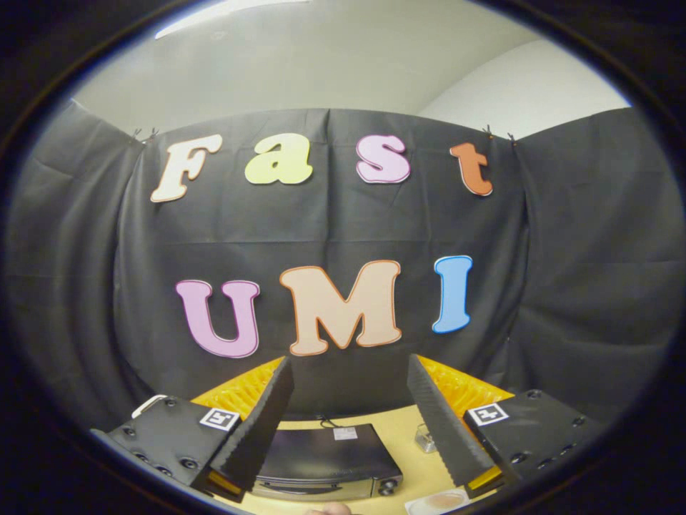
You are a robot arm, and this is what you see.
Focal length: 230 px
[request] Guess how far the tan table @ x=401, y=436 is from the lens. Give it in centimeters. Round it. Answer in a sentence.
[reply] The range from the camera to the tan table @ x=401, y=436 is 51 cm.
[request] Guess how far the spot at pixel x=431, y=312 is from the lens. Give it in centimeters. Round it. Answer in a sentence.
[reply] The range from the camera to the spot at pixel x=431, y=312 is 71 cm.
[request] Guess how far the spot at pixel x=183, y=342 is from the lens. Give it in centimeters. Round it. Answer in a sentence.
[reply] The range from the camera to the spot at pixel x=183, y=342 is 62 cm.
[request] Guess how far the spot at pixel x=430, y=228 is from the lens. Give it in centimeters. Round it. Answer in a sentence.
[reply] The range from the camera to the spot at pixel x=430, y=228 is 74 cm.
